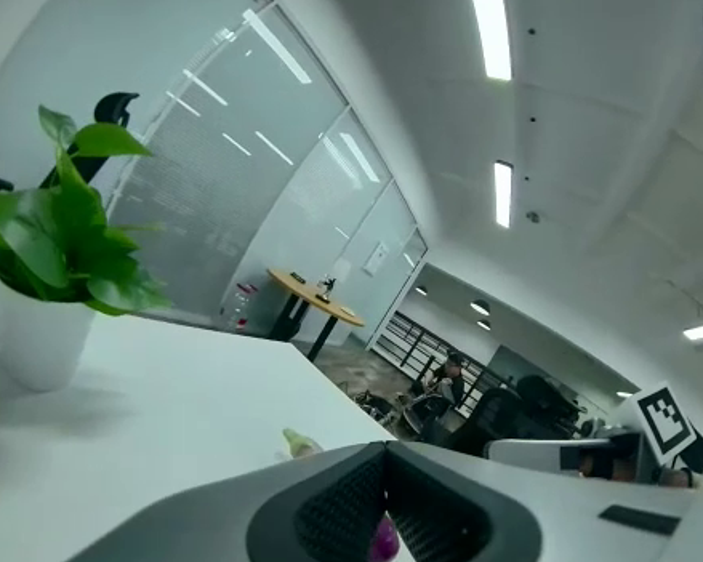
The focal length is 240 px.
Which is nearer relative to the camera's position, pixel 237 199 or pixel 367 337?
pixel 237 199

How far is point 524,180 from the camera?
286.7 cm

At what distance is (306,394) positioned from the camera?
41.3cm

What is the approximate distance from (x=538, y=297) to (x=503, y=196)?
6.043 ft

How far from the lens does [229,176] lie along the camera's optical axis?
1.73 meters

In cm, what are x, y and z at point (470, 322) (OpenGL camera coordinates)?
(214.8, -71.3, -402.4)

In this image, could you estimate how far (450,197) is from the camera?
3717 millimetres

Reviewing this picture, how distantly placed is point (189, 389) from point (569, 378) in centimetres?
490.2

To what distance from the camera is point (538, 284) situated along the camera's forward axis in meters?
3.27

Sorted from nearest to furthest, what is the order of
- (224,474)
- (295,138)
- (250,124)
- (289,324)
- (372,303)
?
(224,474) → (250,124) → (295,138) → (289,324) → (372,303)

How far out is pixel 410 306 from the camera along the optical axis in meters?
4.65

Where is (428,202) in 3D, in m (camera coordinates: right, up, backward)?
(1.177, 1.263, -3.685)

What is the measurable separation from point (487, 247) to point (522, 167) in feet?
5.12

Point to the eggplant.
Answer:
(380, 543)

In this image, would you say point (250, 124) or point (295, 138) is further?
point (295, 138)

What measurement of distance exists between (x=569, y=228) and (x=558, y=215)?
0.25 meters

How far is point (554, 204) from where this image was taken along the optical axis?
2701 mm

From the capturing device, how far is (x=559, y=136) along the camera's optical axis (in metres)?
1.97
